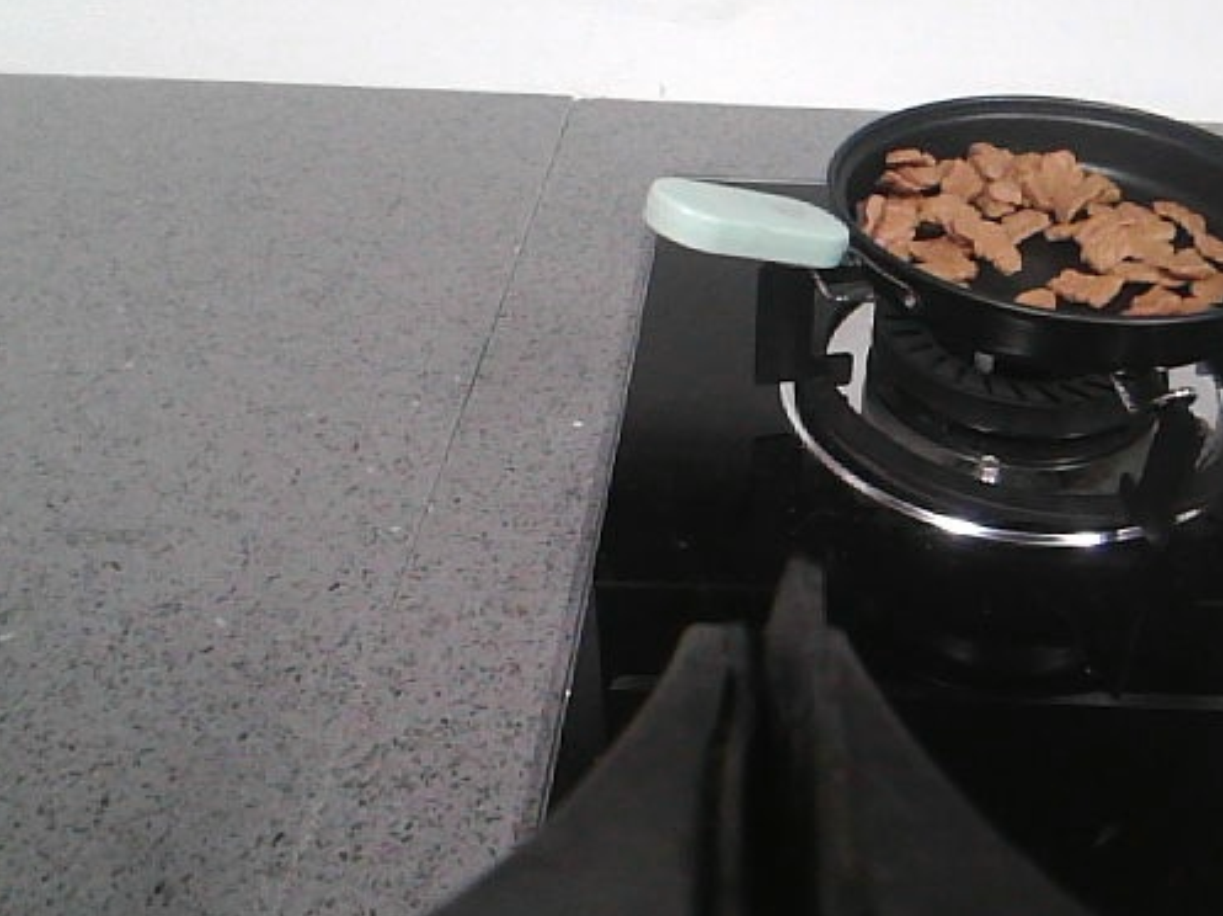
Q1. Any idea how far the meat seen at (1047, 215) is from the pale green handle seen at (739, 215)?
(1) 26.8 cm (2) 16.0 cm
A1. (2) 16.0 cm

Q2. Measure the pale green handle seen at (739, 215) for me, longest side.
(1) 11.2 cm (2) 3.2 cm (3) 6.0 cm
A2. (3) 6.0 cm

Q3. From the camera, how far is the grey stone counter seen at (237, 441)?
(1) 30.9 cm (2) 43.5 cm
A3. (2) 43.5 cm

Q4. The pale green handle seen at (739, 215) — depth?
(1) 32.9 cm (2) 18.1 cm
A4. (1) 32.9 cm

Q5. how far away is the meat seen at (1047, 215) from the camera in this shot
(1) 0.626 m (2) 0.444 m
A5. (2) 0.444 m

